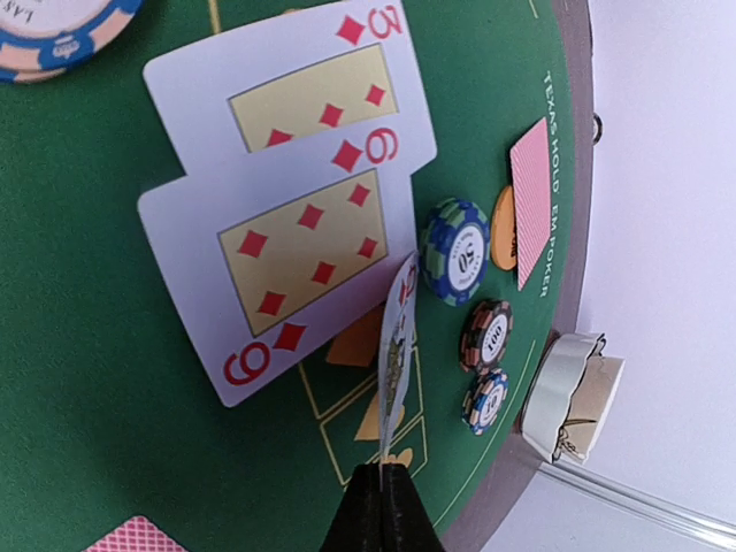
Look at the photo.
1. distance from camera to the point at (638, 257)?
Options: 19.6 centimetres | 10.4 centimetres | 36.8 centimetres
36.8 centimetres
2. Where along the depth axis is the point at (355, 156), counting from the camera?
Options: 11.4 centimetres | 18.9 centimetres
11.4 centimetres
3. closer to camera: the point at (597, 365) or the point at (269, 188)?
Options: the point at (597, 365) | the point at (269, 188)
the point at (269, 188)
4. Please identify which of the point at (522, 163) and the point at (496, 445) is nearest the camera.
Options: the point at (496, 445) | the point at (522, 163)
the point at (522, 163)
